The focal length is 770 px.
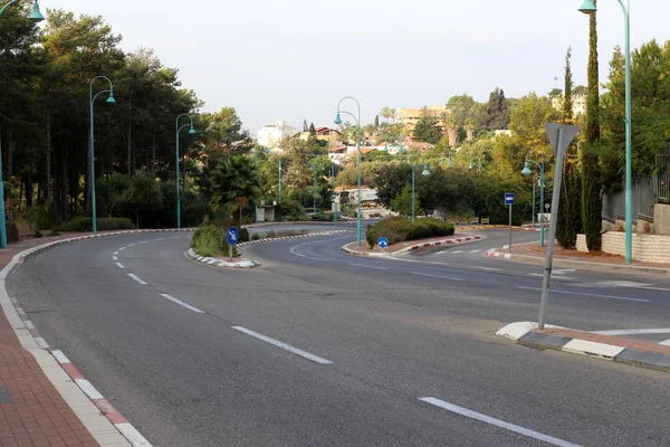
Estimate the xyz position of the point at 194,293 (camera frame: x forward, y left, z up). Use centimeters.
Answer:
(1708, 310, -154)

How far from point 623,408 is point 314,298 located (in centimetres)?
960

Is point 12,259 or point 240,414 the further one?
point 12,259

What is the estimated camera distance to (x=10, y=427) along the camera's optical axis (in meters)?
6.22

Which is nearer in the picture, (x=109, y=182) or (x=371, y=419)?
(x=371, y=419)

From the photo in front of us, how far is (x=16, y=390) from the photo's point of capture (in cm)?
752

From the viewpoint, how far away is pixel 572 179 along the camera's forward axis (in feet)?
116

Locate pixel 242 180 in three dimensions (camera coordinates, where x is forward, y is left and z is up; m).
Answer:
(43.53, 5.19, 2.42)

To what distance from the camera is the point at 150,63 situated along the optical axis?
246 ft

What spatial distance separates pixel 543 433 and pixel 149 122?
70.2 m

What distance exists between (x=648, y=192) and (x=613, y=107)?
202 inches

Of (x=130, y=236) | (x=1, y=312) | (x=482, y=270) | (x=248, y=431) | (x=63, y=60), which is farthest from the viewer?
(x=63, y=60)

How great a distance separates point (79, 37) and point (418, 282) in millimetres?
51113

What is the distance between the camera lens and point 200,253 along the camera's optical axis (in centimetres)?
3238

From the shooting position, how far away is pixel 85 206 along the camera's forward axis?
230 feet

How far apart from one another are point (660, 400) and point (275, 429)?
366 centimetres

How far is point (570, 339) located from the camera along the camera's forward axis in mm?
10258

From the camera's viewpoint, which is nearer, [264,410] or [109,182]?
[264,410]

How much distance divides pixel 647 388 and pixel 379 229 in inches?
1648

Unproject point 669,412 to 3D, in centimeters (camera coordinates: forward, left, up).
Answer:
(677, -293, -166)

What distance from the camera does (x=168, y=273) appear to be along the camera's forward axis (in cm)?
2288

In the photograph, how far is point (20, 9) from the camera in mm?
51875

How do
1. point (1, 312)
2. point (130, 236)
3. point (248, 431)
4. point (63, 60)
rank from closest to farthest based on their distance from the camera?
1. point (248, 431)
2. point (1, 312)
3. point (130, 236)
4. point (63, 60)
